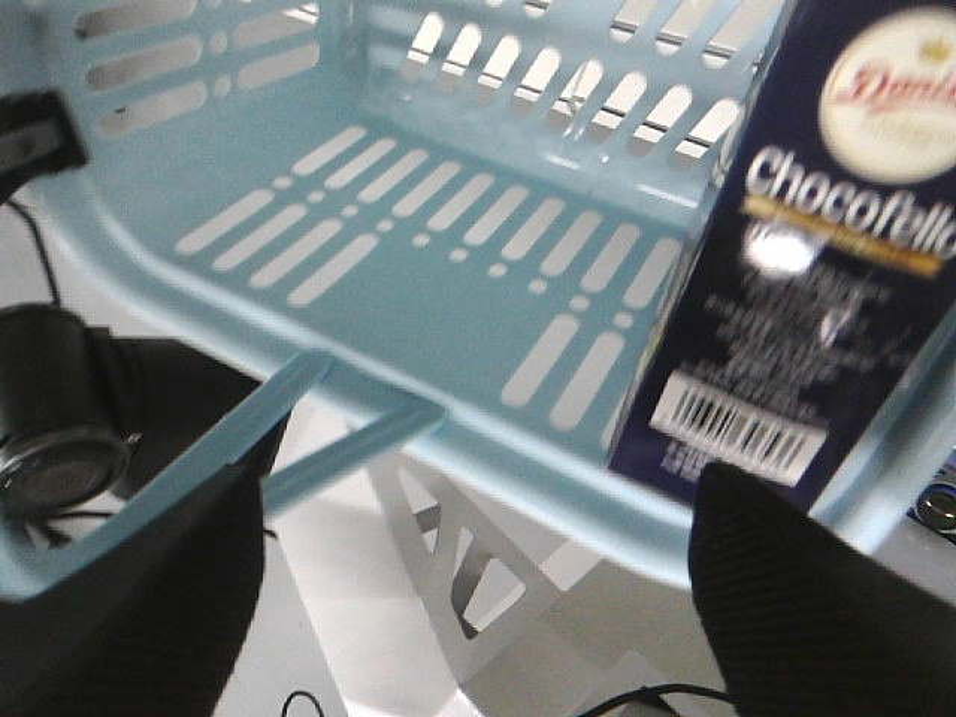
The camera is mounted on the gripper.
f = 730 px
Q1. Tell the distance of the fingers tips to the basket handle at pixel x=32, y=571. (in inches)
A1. 4.6

